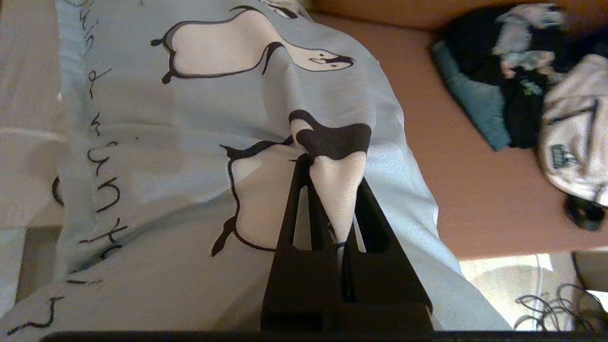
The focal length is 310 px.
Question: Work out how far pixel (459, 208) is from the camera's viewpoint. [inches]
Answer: 24.0 in

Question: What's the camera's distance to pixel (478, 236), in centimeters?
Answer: 60.9 cm

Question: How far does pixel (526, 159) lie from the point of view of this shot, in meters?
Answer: 0.677 m

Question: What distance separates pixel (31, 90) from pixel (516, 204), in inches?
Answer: 36.1 in

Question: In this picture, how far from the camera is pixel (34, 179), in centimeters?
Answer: 43.1 cm

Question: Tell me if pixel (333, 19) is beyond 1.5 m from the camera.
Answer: no

